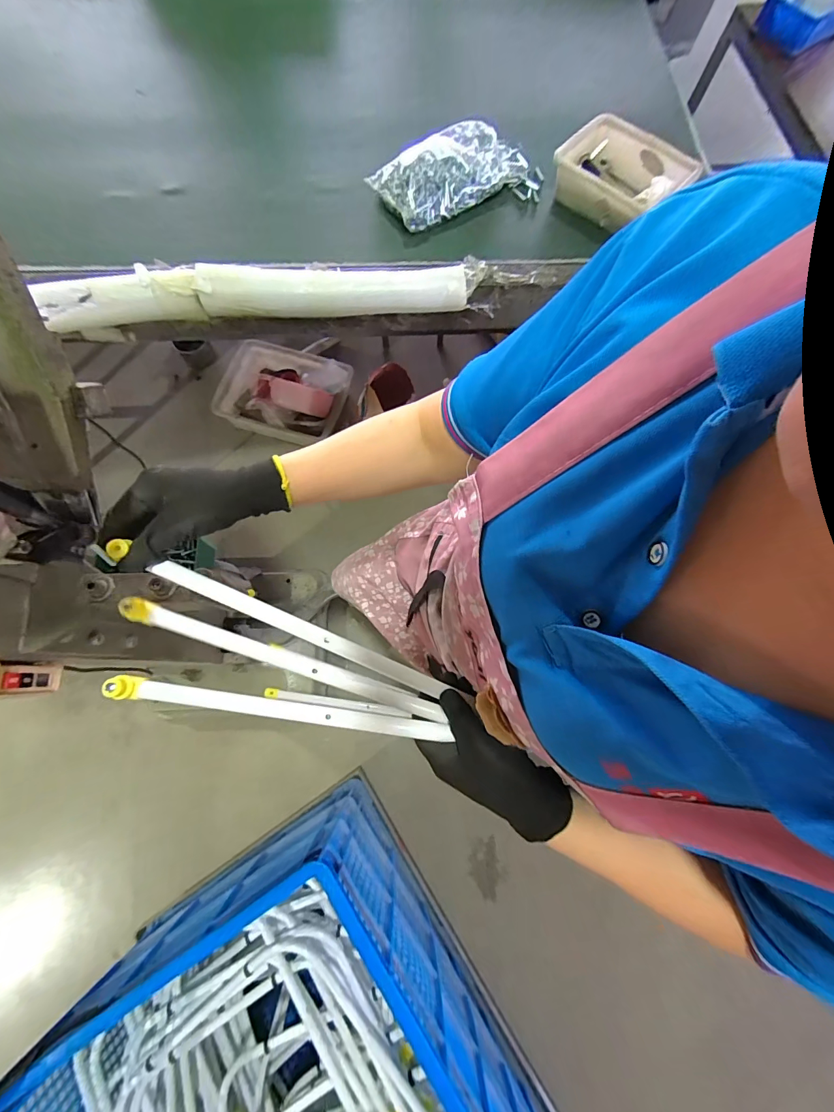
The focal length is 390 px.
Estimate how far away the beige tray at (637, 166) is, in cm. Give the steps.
Opposite edges: (555, 198), (703, 166)
Physical size ~ 29.8 cm
Size in pixels = sqrt((703 - 555)**2 + (198 - 166)**2) = 151 px
Distance from the camera = focal length * physical size / size in pixels = 390 * 29.8 / 151 = 77.0 cm
